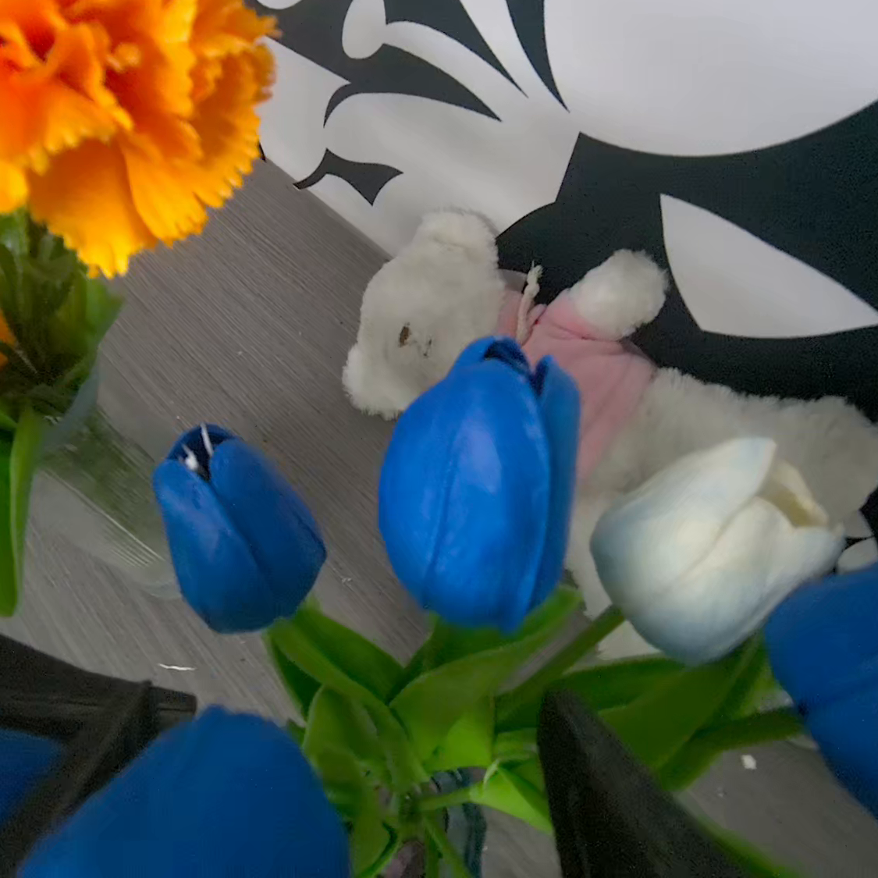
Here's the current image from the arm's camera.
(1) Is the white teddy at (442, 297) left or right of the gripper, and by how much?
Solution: Right 0.045 metres
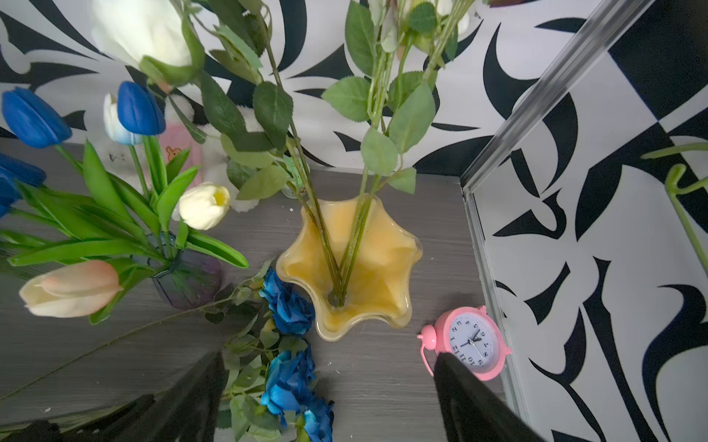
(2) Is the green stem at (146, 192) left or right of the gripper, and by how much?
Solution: Left 0.225 metres
